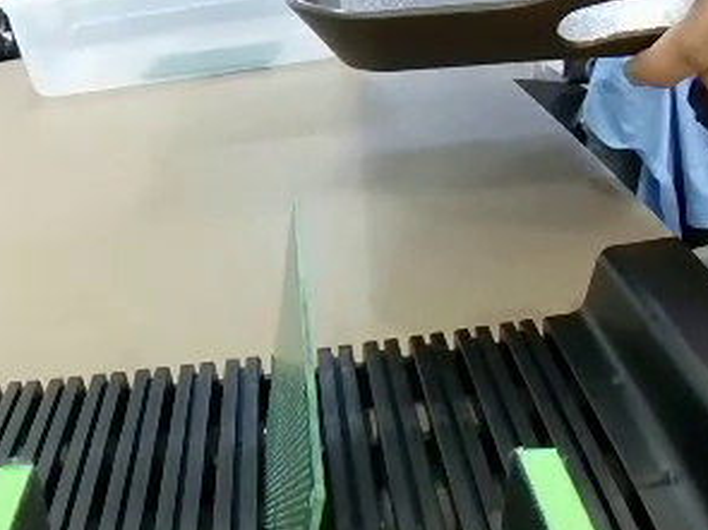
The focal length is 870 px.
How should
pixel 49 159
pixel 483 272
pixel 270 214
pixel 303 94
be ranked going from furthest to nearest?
pixel 303 94, pixel 49 159, pixel 270 214, pixel 483 272

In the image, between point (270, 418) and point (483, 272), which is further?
point (483, 272)

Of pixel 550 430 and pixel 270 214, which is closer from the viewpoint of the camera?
pixel 550 430

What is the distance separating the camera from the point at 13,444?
0.844 ft

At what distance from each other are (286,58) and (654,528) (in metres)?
0.62

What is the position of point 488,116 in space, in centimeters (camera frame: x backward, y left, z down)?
(-56.6, -9.0, -9.8)

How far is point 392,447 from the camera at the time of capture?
251 mm

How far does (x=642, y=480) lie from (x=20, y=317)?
0.27 meters

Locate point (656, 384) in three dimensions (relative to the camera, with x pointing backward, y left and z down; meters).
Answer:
(-0.240, -0.088, 0.035)

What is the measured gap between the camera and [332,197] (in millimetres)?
461

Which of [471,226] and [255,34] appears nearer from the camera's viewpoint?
[471,226]

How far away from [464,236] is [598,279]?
121 mm

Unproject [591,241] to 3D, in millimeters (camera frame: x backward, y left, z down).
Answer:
(-382, -108, -10)

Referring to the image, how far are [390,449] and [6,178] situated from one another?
1.352ft

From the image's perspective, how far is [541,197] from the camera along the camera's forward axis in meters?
0.44

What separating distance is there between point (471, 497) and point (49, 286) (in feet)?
0.82

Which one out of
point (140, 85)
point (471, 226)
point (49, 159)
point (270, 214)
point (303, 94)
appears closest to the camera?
point (471, 226)

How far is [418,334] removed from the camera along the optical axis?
1.071 feet

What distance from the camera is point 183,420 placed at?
266mm

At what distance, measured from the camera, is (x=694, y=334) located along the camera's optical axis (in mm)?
236

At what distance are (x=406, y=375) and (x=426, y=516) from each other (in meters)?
0.07

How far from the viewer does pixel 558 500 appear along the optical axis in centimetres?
14.0

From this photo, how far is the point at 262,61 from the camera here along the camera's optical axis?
2.470ft
